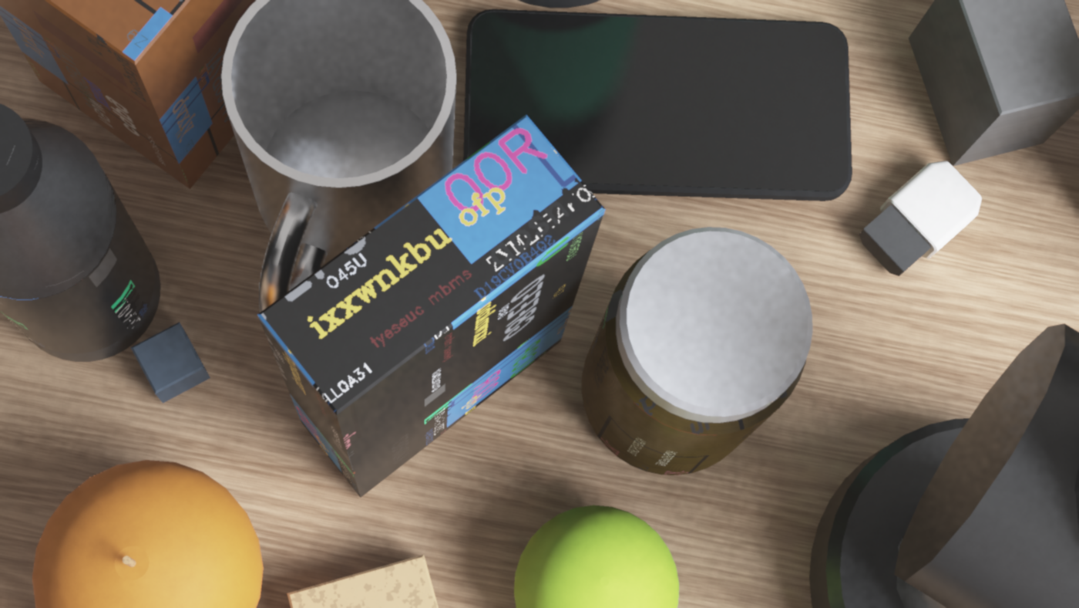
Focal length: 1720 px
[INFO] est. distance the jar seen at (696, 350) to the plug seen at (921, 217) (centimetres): 16.0
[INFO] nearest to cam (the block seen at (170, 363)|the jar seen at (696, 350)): jar
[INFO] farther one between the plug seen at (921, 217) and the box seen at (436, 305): plug
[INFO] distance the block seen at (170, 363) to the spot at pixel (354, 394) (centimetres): 17.1
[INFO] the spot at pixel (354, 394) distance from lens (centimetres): 46.1
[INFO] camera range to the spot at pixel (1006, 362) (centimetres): 65.1
